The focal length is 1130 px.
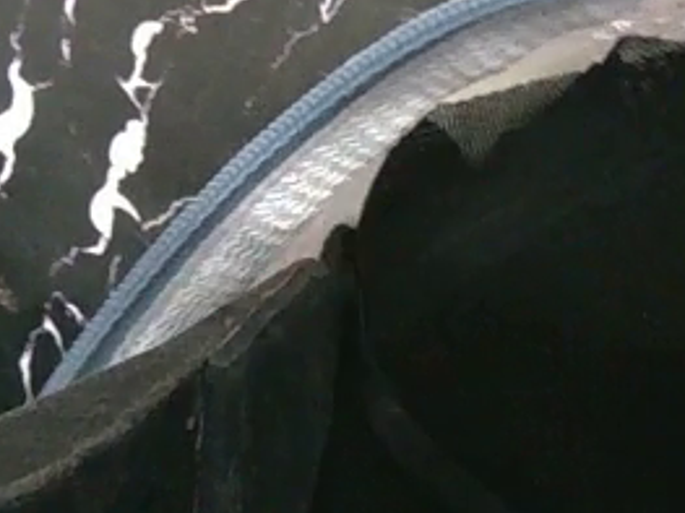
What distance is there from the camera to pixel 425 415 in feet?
0.502

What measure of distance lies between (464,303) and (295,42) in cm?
11.5

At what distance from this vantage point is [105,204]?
0.283 meters

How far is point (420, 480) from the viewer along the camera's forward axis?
154 millimetres

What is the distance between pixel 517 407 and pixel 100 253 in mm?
157

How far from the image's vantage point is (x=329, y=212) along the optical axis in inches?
5.69

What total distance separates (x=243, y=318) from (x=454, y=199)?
0.126 feet

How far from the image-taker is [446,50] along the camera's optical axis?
120 mm

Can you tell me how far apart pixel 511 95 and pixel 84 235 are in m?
0.167

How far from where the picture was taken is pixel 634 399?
0.149m

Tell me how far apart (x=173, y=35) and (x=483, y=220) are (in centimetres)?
13.7

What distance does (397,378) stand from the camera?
0.502 ft

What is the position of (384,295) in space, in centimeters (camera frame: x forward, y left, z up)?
(15.2, -0.6, -0.5)

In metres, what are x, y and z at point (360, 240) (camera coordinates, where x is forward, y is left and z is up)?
(0.151, -0.003, 0.002)

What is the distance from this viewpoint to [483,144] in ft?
0.478

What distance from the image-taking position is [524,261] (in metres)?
0.149

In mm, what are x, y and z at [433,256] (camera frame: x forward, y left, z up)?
(150, -12, 0)

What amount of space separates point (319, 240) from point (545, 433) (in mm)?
39
